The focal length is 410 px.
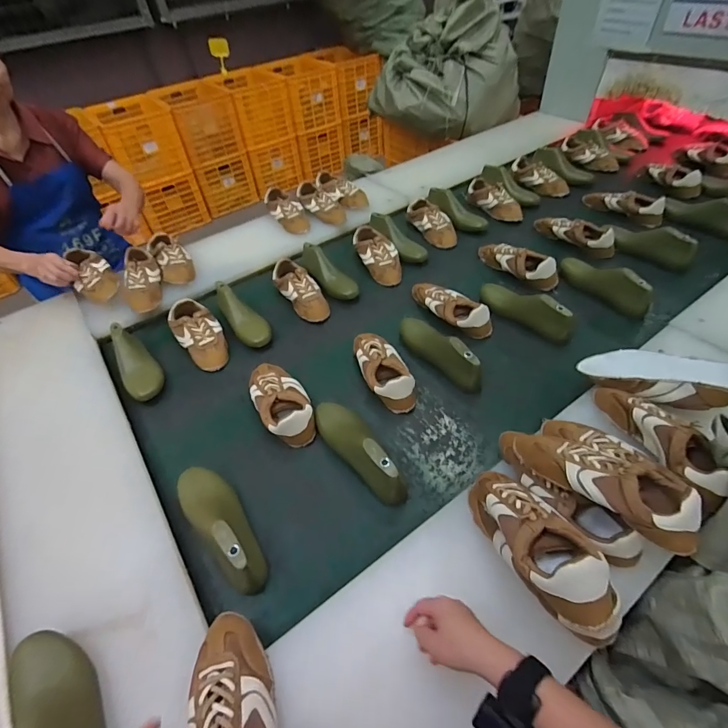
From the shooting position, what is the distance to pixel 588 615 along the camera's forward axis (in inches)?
17.07

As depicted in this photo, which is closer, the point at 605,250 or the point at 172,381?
the point at 172,381

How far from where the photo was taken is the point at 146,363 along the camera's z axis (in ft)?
3.06

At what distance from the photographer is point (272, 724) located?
1.498 feet

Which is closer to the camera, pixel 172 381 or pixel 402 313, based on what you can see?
pixel 172 381

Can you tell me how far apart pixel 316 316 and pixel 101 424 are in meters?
0.51

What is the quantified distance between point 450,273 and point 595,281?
356 millimetres

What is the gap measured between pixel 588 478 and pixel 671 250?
0.83m

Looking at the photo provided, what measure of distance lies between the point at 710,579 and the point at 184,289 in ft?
3.96

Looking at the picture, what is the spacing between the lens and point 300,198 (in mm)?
1336

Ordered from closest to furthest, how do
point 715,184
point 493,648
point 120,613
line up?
point 493,648, point 120,613, point 715,184

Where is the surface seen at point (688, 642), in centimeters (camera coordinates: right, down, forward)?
(41.1, 35.3, 51.7)

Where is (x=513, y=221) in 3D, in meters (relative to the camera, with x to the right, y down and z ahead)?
(0.476, -0.454, 1.299)

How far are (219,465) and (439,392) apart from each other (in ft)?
1.50

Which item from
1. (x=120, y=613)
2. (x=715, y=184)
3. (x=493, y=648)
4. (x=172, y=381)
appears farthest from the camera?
(x=715, y=184)

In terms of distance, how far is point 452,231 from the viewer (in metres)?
1.22

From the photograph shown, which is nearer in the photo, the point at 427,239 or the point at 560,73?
the point at 427,239

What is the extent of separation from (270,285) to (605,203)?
1067 mm

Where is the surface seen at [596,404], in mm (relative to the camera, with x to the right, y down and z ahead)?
(407, 71, 715)

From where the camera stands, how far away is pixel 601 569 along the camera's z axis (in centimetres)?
43.3

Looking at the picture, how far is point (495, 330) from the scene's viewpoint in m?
0.96

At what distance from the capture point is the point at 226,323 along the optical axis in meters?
1.03

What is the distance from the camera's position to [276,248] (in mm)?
1229
